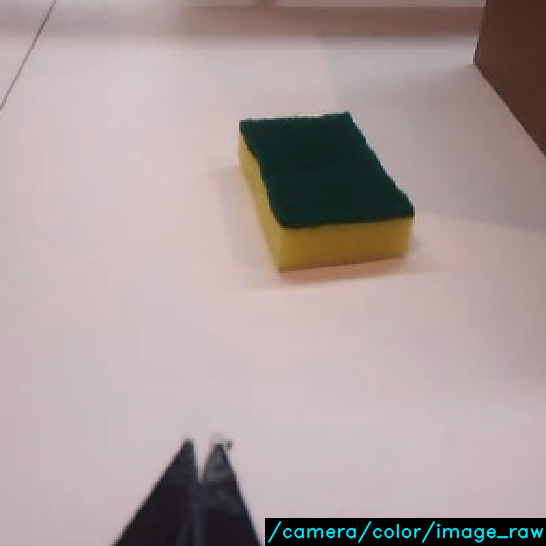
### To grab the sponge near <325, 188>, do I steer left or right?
right

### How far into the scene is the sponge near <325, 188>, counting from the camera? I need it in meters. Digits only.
0.319

